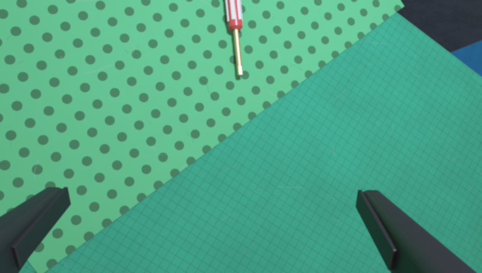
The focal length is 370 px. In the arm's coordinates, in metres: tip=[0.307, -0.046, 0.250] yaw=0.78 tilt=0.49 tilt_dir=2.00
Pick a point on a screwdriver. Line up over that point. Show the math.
Screwdriver: at (235, 27)
Spot straight below the gripper: (184, 174)
Error right in the picture ≈ 0.054 m
Error up in the picture ≈ 0.171 m
Picture right, in the arm's axes = (cos(yaw), sin(yaw)) = (cos(0.78), sin(0.78)) = (0.711, 0.703)
Picture up, in the arm's axes = (-sin(yaw), cos(yaw)) = (-0.703, 0.711)
Move = error right × picture right + error up × picture up = 0.054 × (0.711, 0.703) + 0.171 × (-0.703, 0.711) = (-0.082, 0.160) m
New position = tip + move = (0.307, -0.046) + (-0.082, 0.160) = (0.225, 0.114) m
Length of the move = √((-0.082)² + 0.160²) = 0.180 m
Already lined up (within 0.02 m)? 0.180 ≥ 0.02, so no
